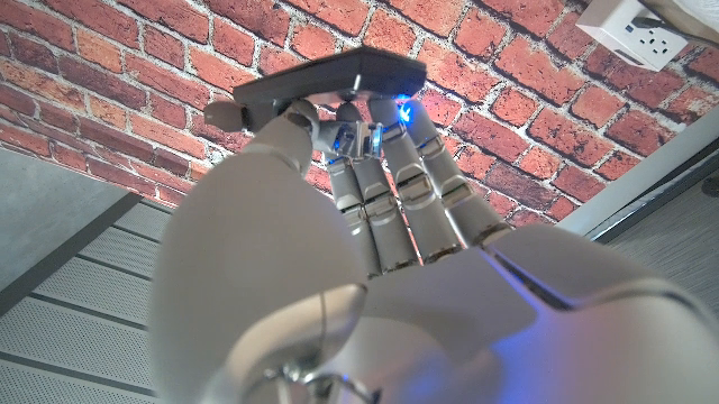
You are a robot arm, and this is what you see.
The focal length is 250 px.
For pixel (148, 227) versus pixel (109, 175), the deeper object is pixel (148, 227).
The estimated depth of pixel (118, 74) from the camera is 569 millimetres.
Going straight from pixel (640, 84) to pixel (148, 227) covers 1973 millimetres.
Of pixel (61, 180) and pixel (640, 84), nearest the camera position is pixel (640, 84).
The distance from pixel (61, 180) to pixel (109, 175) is 616 millimetres.
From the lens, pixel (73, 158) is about 716 millimetres away.
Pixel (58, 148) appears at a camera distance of 700 millimetres.
